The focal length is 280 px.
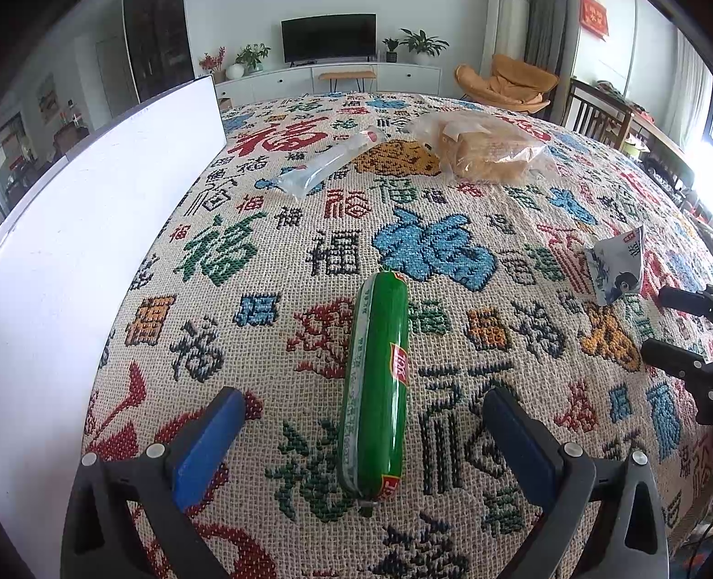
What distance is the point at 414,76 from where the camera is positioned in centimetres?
203.2

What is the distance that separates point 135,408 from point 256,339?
3.13 inches

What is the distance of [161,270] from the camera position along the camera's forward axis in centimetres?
16.1

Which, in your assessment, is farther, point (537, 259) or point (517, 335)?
point (537, 259)

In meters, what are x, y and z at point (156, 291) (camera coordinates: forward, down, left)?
(0.149, -0.001, 0.131)

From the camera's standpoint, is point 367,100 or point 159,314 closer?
point 159,314

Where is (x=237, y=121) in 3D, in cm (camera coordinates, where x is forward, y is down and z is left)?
(37.6, -28.2, 19.8)

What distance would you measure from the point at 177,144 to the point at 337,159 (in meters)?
0.15

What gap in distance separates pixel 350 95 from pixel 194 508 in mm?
585

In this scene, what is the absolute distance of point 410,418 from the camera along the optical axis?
0.10 metres

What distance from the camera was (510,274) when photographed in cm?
15.0

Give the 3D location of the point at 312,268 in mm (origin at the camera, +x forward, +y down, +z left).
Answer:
(155, -12, 25)

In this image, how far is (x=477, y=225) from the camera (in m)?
0.18

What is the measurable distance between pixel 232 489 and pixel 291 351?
0.223 ft

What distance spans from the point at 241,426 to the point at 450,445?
85 mm

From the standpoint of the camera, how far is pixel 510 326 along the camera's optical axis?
127 millimetres

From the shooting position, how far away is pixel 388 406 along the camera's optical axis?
87 mm

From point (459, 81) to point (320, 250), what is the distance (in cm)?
205.5

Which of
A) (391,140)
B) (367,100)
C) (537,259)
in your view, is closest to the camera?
(537,259)

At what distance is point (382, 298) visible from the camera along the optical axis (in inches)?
4.51

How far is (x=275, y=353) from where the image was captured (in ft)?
0.40

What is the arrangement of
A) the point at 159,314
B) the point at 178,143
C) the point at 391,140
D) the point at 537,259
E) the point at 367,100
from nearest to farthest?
1. the point at 159,314
2. the point at 537,259
3. the point at 178,143
4. the point at 391,140
5. the point at 367,100

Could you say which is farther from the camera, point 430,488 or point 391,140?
point 391,140
